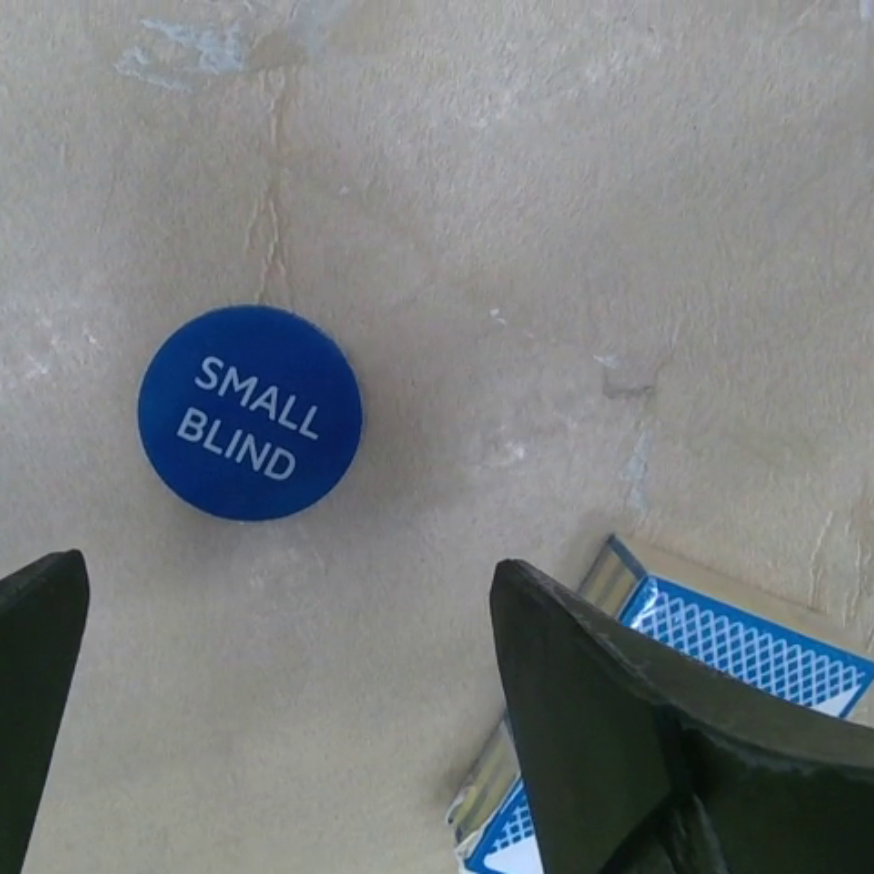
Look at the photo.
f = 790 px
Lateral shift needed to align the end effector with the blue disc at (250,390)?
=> left: 0.9 centimetres
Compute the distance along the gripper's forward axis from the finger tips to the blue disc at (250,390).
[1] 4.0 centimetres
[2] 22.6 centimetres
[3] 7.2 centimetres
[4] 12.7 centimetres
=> 1
